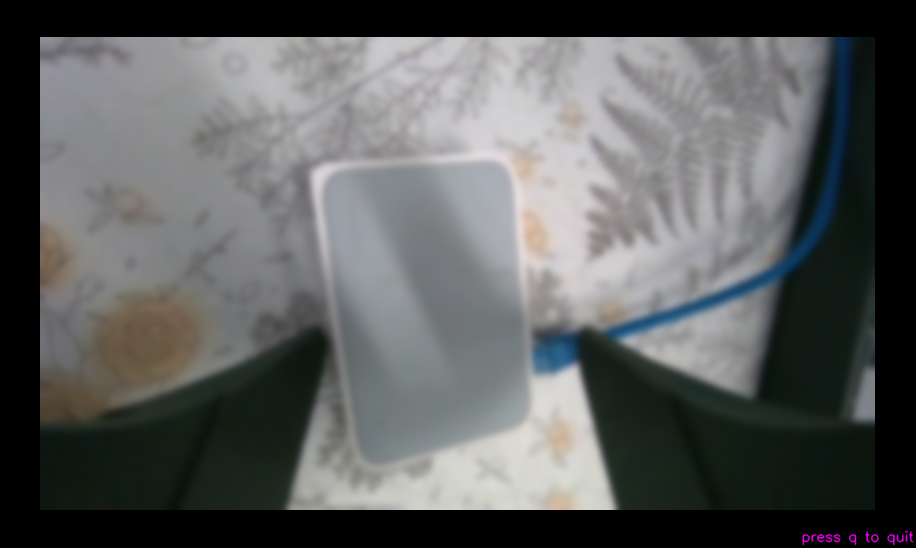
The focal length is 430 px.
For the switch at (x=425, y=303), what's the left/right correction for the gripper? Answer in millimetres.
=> left 9
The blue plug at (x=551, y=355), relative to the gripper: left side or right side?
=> right
